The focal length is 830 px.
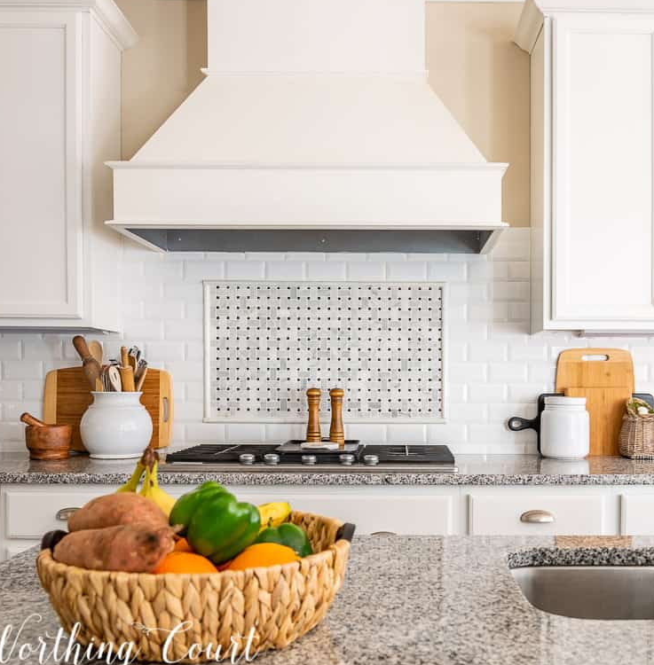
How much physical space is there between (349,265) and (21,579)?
217 centimetres

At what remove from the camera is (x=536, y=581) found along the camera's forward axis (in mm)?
1399

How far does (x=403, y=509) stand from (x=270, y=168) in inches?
45.6

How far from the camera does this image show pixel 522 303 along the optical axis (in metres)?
3.23

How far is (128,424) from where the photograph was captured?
2899 millimetres

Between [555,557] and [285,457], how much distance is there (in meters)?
1.48

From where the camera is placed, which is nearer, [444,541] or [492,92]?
[444,541]

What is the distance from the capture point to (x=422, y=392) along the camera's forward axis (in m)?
3.23

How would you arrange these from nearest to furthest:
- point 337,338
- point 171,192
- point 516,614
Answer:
point 516,614 < point 171,192 < point 337,338

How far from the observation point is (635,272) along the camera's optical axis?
2.88 metres

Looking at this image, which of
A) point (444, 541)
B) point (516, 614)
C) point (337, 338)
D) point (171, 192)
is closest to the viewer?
point (516, 614)

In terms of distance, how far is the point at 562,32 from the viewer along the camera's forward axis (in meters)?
2.89

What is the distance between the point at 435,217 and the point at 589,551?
1.47 meters

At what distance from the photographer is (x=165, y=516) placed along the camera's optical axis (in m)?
0.92

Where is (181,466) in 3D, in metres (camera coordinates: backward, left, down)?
(-2.67, 0.47, 0.43)

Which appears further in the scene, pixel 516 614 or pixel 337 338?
pixel 337 338

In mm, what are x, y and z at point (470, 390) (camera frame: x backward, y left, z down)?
(-3236, -555, 224)

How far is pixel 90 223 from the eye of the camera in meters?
2.88

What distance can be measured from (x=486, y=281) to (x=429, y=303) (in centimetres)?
24

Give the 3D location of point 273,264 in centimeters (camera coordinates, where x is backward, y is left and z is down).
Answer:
(-324, 21, -26)

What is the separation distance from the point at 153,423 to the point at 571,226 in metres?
1.68

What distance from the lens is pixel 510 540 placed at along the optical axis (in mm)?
1492
